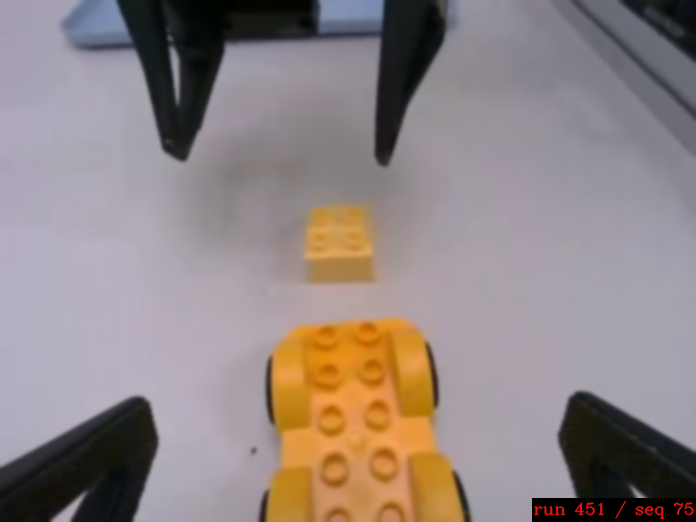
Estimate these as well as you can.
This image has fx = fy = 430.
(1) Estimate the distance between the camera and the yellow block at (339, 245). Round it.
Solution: Judging by eye, the yellow block at (339, 245) is 21 cm from the camera.
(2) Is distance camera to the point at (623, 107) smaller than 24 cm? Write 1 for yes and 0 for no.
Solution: 0
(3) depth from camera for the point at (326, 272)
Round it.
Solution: From the viewpoint of this photo, the point at (326, 272) is 21 cm away.
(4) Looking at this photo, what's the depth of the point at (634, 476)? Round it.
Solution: Along the camera's viewing axis, the point at (634, 476) is 7 cm out.
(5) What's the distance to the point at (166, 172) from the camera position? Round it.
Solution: The depth of the point at (166, 172) is 27 cm.
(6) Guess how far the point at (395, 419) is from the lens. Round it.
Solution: The camera is separated from the point at (395, 419) by 15 cm.
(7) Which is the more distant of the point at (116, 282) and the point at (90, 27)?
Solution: Of the point at (116, 282) and the point at (90, 27), the more distant from the viewpoint is the point at (90, 27).
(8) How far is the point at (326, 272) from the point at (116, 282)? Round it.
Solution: The Euclidean distance from the point at (326, 272) to the point at (116, 282) measures 11 cm.
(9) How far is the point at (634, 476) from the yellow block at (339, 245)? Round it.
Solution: A string stretched from the point at (634, 476) to the yellow block at (339, 245) would measure 15 cm.
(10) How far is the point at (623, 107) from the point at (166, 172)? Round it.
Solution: The 3D distance between the point at (623, 107) and the point at (166, 172) comes to 33 cm.
